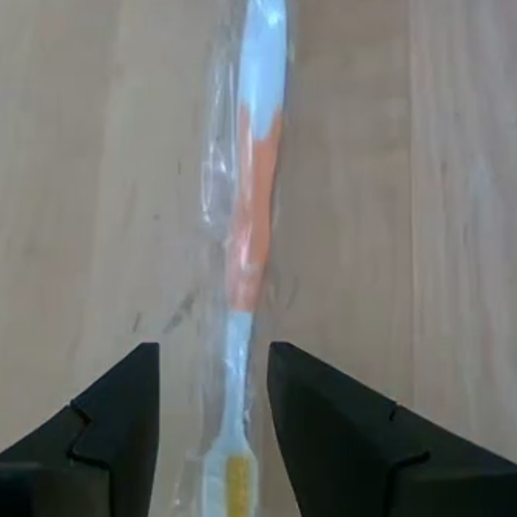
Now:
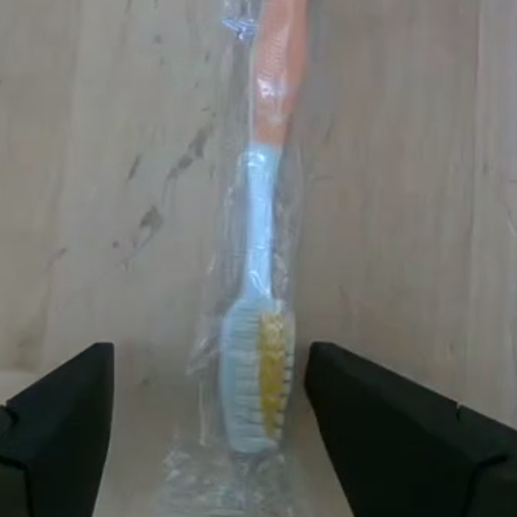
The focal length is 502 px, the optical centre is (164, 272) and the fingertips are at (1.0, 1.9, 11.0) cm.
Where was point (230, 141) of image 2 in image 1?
[212, 304]
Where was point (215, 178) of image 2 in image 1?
[201, 333]
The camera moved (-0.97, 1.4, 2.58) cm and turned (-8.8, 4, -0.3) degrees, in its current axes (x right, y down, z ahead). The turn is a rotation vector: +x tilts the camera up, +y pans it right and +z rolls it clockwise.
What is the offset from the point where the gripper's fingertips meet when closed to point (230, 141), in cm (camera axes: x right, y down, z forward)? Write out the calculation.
Same point in image 1: (212, 304)
Lens distortion: small
With the camera's turn undone = (212, 304) rotated by (8.8, -4, 0.3) degrees = (177, 227)
Shift in y = 227 - 141 = 86 px
Pixels from centre = 227 - 272 = -45 px
Depth = (focal length · move down - pixels from centre · move ahead) / shift = (502 · 1.4 - (-45) · 2.58) / 86 = (702.8 - (-116.1)) / 86 = 818.9 / 86 = 9.5 cm
Right of the camera = (x - centre x) · depth / focal length = (230 - 164) · 9.5 / 502 = 1.2 cm
Down from the camera = (y - centre y) · depth / focal length = (141 - 272) · 9.5 / 502 = -2.5 cm
Offset = (right, down, depth) - fingertips = (1.2, -2.5, 9.5) - (1.0, 1.9, 11.0) = (0.2, -4.4, -1.5) cm
Between the fingers? no
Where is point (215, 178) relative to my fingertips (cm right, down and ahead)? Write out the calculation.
Same point in image 1: (201, 333)
Lens distortion: small
With the camera's turn undone = (201, 333) rotated by (8.8, -4, 0.3) degrees = (166, 256)
Shift in y = 256 - 178 = 78 px
Pixels from centre = 256 - 272 = -16 px
Depth = (focal length · move down - pixels from centre · move ahead) / shift = (502 · 1.4 - (-16) · 2.58) / 78 = (702.8 - (-41.28)) / 78 = 744.08 / 78 = 9.5 cm
Right of the camera = (x - centre x) · depth / focal length = (215 - 164) · 9.5 / 502 = 1.0 cm
Down from the camera = (y - centre y) · depth / focal length = (178 - 272) · 9.5 / 502 = -1.8 cm
Offset = (right, down, depth) - fingertips = (1.0, -1.8, 9.5) - (1.0, 1.9, 11.0) = (0.0, -3.7, -1.5) cm
Between the fingers? no
